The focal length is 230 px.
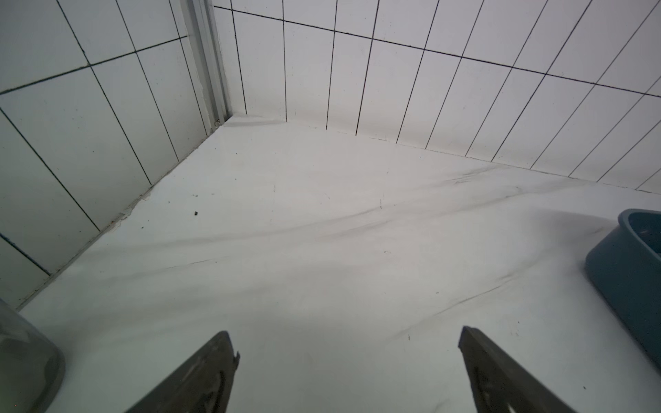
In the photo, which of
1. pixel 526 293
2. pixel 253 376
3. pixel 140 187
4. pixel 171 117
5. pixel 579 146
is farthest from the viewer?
pixel 579 146

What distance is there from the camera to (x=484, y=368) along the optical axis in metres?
0.071

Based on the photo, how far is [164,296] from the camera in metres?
0.180

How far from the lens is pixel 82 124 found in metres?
0.232

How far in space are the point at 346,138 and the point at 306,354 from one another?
30.9 cm

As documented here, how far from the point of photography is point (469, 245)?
0.857 feet

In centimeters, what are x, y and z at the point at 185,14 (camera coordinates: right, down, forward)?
(-22.2, -25.6, 32.8)

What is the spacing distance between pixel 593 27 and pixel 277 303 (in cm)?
49.2

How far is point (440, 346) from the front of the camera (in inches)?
7.24

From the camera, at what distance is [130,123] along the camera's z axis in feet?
0.917

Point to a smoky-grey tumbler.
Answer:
[21, 364]

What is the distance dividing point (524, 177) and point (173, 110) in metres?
0.556

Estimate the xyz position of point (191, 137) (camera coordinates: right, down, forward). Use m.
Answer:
(-0.239, -0.103, 0.368)

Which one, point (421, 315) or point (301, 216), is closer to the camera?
point (421, 315)

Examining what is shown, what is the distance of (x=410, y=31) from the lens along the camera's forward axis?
12.91 inches

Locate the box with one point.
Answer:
(630, 278)

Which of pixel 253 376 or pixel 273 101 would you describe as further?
pixel 273 101

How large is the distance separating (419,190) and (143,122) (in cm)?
37.0

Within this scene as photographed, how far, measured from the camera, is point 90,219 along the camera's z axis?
0.244 metres
